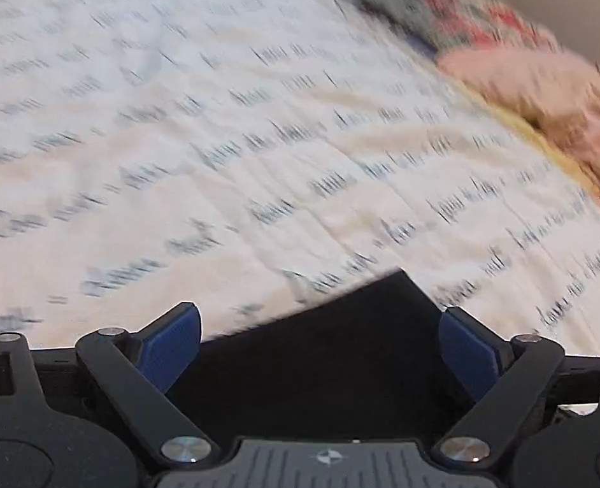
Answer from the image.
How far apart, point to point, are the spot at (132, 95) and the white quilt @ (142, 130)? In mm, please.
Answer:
50
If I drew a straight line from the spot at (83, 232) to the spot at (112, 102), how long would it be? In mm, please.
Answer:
145
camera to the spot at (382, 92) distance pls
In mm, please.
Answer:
508
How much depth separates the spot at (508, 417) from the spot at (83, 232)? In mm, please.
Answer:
212
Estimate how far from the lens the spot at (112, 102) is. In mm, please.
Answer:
369
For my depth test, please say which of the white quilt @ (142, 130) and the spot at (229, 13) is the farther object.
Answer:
spot at (229, 13)
